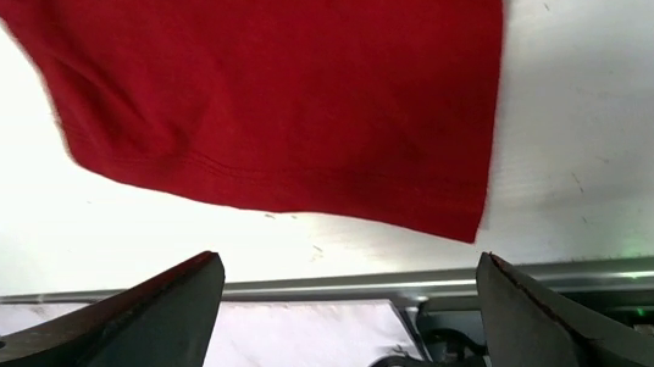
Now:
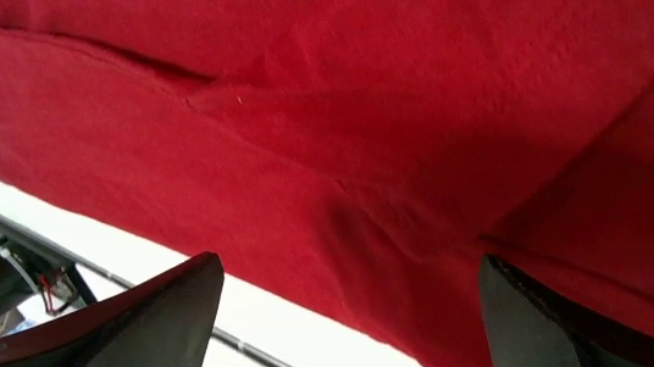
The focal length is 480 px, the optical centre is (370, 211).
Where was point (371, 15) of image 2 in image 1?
out of view
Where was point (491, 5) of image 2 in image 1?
out of view
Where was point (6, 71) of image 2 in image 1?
out of view
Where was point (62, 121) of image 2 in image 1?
out of view
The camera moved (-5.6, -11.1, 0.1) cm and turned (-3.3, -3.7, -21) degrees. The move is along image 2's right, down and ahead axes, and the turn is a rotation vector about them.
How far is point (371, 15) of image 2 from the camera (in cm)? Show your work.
In image 1: out of view, so can't triangulate
Estimated depth ≈ 13.0 cm
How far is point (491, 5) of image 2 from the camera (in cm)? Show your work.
In image 1: out of view, so can't triangulate
Estimated depth ≈ 11.2 cm
